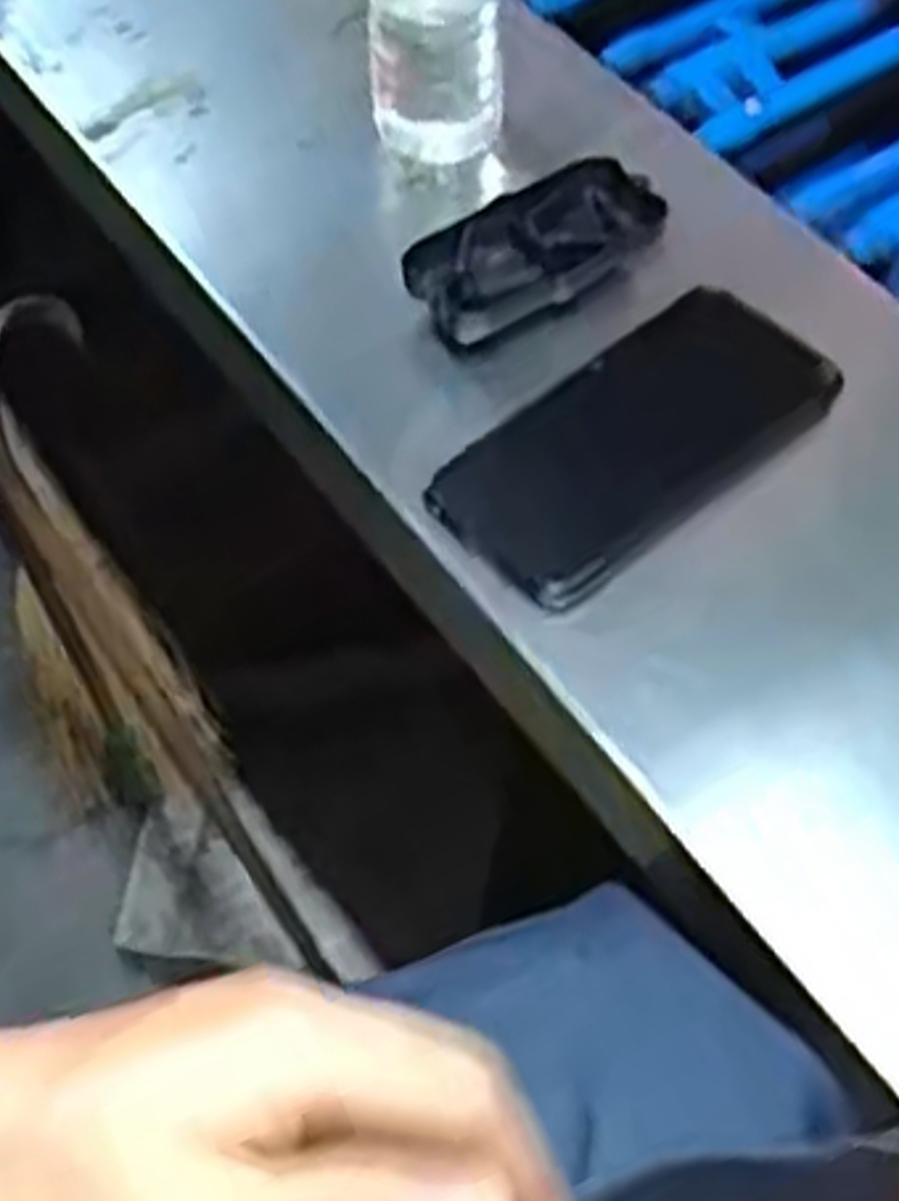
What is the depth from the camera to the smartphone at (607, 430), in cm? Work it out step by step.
Edges: (478, 559), (784, 329)
Physical span across the line of sight ~ 14.6 cm
Span in pixels = sqrt((784 - 478)**2 + (559 - 329)**2) = 383 px
Focal length ~ 1610 px
Depth = focal length * physical span / span in pixels = 1610 * 14.6 / 383 = 61.4 cm
